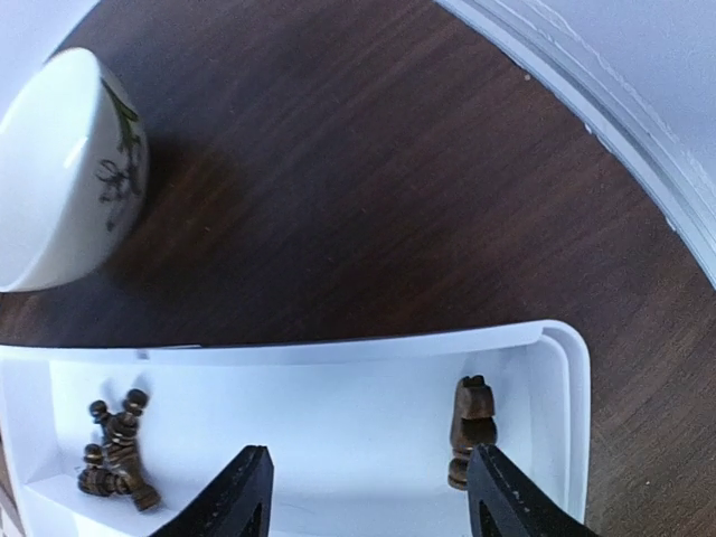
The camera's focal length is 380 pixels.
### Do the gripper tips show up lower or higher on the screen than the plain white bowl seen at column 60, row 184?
The gripper tips are lower in the image.

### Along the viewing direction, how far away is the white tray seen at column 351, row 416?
About 13.4cm.

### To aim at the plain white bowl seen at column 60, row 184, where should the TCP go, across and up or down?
It needs 11.3cm to the left and 7.2cm up.

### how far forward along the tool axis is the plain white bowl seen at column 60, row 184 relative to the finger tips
4.7cm more.

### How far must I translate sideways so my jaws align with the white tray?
Looks like 0.6cm to the left.

